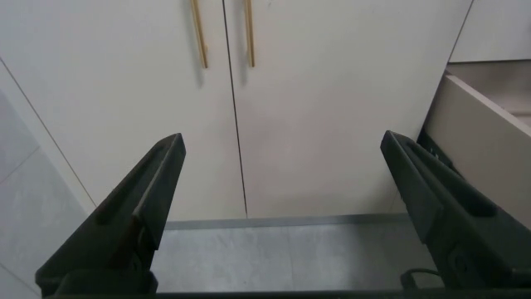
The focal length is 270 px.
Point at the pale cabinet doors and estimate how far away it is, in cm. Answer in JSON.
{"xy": [333, 108], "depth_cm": 54.2}
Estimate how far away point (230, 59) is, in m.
0.466
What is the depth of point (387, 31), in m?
0.452
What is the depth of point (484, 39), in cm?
47.2
